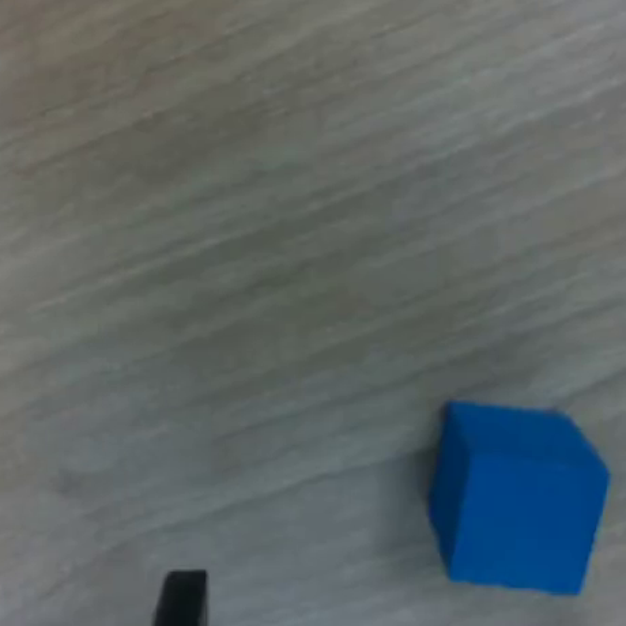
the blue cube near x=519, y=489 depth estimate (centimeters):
15.2
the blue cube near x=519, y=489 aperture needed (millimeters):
34
